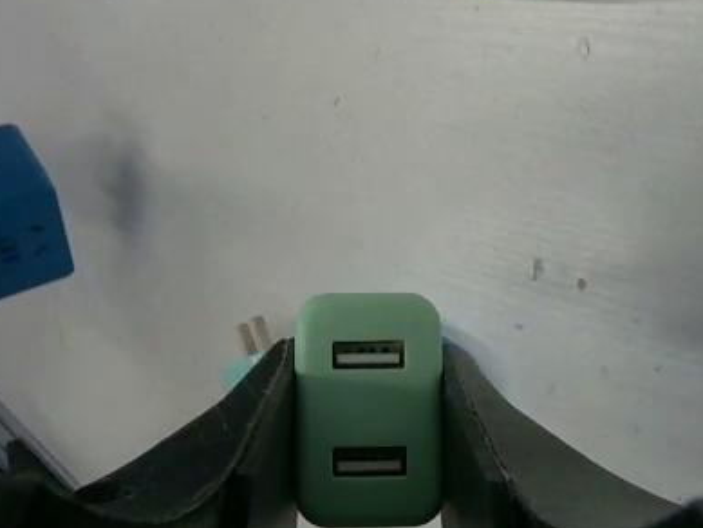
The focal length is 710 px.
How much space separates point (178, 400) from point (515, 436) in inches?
13.30

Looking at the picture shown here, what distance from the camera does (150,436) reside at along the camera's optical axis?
17.17 inches

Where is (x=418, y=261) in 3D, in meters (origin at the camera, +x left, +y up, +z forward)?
(-0.024, 0.001, 0.252)

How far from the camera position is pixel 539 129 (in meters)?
0.208

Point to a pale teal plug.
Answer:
(239,366)

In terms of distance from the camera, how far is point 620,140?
0.190m

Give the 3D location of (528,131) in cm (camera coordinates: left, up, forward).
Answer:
(-5.3, 4.0, 21.0)

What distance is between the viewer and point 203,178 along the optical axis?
342 millimetres

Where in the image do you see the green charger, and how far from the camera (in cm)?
(367, 373), 11.9 cm

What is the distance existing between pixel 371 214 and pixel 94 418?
0.321m

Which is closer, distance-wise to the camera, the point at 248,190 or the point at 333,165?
the point at 333,165

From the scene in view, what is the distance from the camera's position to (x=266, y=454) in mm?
87

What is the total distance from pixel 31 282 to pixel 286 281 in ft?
0.440

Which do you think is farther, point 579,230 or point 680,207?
point 579,230

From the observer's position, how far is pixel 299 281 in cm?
30.2

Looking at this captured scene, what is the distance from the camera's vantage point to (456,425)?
96 millimetres

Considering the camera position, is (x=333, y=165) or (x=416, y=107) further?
(x=333, y=165)

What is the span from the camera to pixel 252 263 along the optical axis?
325 mm

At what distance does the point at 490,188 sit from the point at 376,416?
126 millimetres
